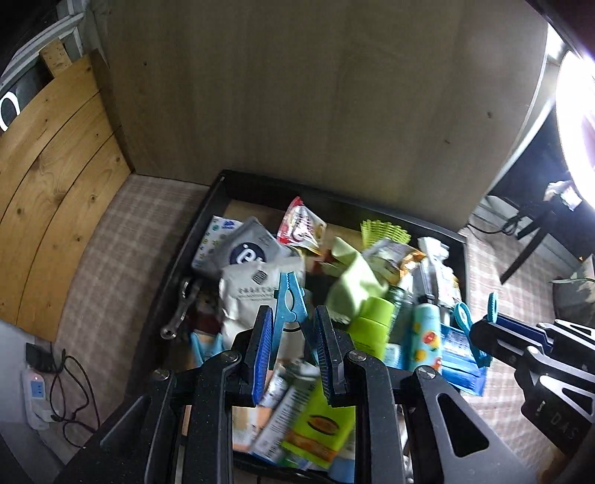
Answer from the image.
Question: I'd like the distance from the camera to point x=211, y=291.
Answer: 8.9 inches

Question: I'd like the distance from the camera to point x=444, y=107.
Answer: 6.0 inches

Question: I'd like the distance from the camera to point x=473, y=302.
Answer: 10.1 inches

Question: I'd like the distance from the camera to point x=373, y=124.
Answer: 7.7 inches

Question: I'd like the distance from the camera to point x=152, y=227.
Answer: 11.6 inches

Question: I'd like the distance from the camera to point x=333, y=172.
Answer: 10.1 inches

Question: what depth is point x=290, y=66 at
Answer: 6.7 inches

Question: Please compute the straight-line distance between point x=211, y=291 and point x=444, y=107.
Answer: 12.0 inches

